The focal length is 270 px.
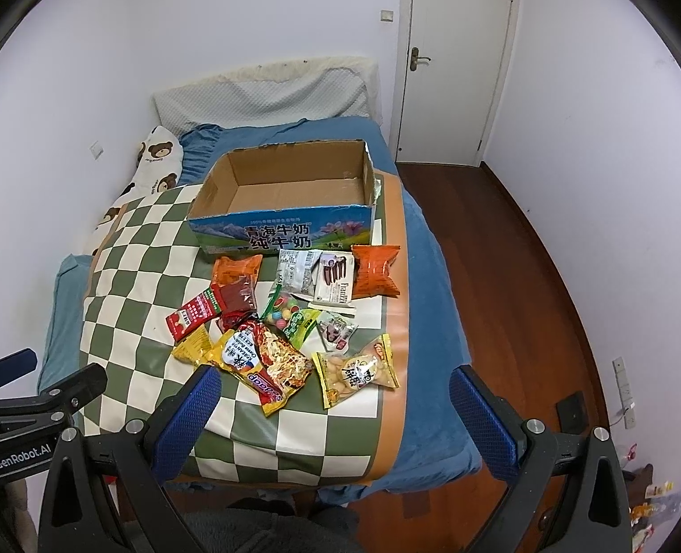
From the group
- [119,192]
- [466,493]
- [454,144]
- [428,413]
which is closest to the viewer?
[428,413]

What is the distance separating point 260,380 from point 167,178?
137.6 centimetres

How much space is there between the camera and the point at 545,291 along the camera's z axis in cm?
145.3

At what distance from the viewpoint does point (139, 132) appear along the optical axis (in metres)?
1.219

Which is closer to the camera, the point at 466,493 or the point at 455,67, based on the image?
the point at 466,493

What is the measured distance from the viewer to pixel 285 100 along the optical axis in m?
1.517

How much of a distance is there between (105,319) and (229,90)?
164.8cm

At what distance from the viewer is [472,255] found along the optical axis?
1592mm

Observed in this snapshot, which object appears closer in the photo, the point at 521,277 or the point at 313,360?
the point at 313,360

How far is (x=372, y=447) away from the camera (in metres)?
0.341

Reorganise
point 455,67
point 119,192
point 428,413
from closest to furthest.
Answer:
point 428,413 → point 119,192 → point 455,67

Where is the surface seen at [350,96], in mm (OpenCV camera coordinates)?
(73, -1200, 1548)

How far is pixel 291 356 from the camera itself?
386mm

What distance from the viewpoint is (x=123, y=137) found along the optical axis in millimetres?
1067

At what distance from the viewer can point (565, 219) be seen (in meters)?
1.322

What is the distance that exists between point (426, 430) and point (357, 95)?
1.871 meters

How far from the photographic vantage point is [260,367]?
1.192 ft

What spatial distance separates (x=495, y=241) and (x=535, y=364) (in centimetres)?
88.1

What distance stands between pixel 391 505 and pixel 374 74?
237.3cm

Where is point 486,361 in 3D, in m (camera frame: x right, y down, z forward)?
(0.741, 0.421, 1.199)

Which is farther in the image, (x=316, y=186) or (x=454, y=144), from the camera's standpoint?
(x=454, y=144)

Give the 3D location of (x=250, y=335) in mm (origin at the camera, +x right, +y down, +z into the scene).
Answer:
(-138, 89, 398)

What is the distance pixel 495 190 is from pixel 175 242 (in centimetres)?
237.0
